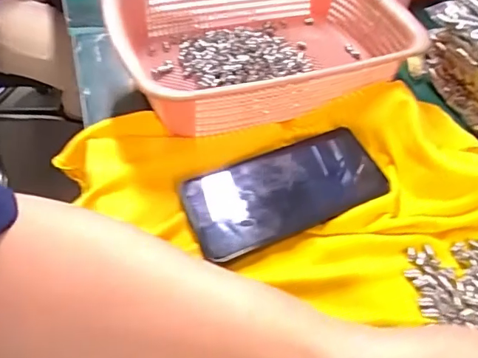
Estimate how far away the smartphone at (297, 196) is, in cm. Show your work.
Edge pixels: (191, 228), (370, 155)
True size across the line of sight ≈ 15.7 cm
Size in the image = √((370 − 191)² + (228 − 155)²) = 193 px
Focal length ≈ 450 px
Distance from the camera = focal length × true size / size in the image = 450 × 15.7 / 193 = 36.6 cm
